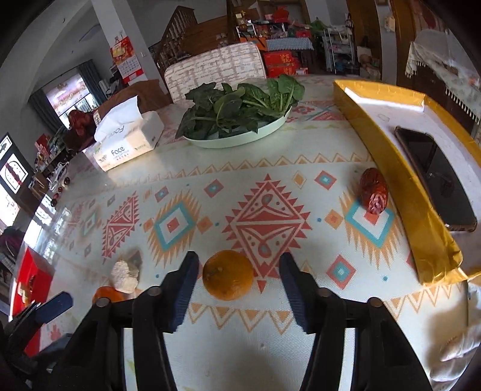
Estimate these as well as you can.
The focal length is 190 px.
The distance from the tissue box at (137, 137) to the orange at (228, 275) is 285 mm.
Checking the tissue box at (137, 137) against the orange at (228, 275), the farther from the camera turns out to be the tissue box.
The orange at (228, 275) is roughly 31 mm across.
